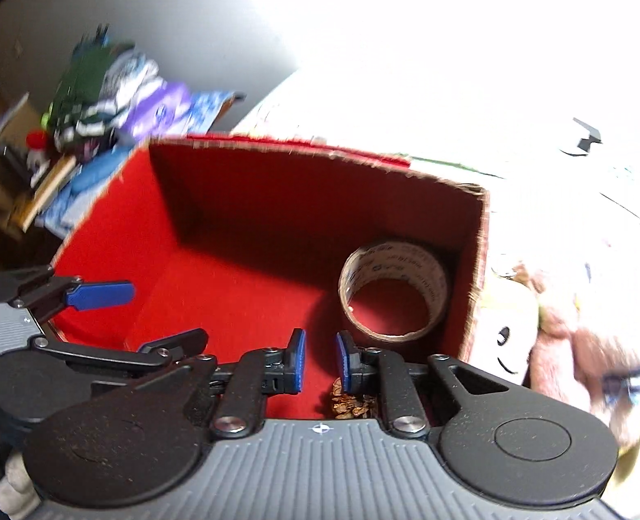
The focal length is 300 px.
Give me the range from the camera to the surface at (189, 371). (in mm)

80 mm.

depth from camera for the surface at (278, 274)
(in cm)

25.7 cm.

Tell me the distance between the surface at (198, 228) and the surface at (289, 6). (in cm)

53.1 cm.

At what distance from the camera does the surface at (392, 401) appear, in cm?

6.4 cm.

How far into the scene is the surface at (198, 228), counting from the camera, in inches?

11.7 in.

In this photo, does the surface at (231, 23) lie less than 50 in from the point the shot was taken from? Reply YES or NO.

YES.

